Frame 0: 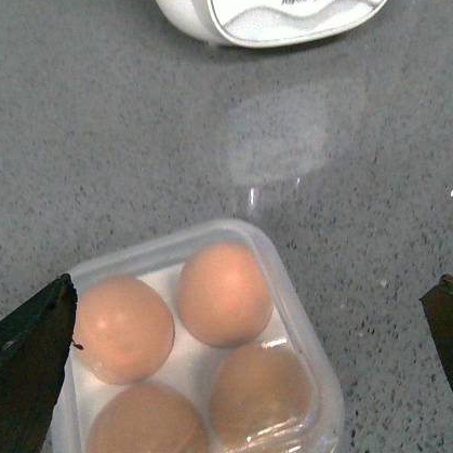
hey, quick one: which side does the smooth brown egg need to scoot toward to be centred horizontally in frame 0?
right

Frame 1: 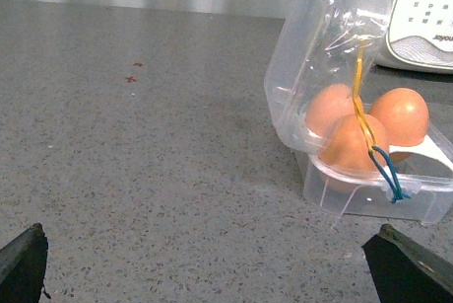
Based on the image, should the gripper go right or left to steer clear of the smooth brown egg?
left

